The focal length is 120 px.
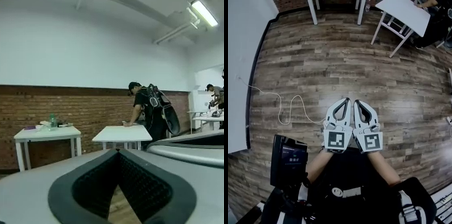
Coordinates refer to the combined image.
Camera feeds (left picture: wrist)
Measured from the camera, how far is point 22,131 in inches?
56.54

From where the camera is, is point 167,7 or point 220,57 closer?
point 167,7

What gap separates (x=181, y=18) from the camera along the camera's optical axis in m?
2.291

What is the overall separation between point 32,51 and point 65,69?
597 mm

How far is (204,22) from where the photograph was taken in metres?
2.130

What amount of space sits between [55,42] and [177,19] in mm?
2995

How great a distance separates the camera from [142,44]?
260.8 centimetres

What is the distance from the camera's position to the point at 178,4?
55.59 inches

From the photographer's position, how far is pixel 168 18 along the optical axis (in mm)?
2351

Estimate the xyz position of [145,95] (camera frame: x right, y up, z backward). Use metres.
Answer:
(0.496, 0.238, -1.751)

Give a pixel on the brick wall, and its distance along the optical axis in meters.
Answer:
(4,120), 1.508 meters

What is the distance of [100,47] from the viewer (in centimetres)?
208.6

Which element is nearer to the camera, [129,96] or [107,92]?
[107,92]

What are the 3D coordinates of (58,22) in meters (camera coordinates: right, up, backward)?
(-0.965, 1.539, -1.675)

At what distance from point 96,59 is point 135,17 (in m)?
1.463

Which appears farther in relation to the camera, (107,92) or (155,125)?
(107,92)

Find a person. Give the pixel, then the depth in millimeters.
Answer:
(147, 107), 1797 millimeters

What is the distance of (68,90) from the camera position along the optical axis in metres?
1.972

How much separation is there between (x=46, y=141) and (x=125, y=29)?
109.18 inches
